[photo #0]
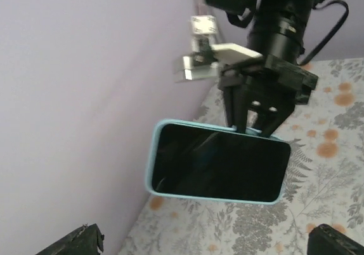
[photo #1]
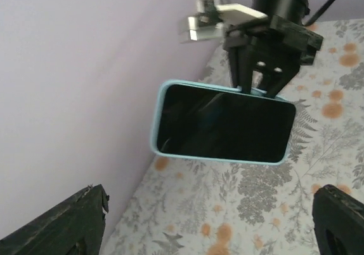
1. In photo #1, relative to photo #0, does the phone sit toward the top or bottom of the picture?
top
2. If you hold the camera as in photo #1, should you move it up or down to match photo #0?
up
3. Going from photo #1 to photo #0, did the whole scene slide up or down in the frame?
down
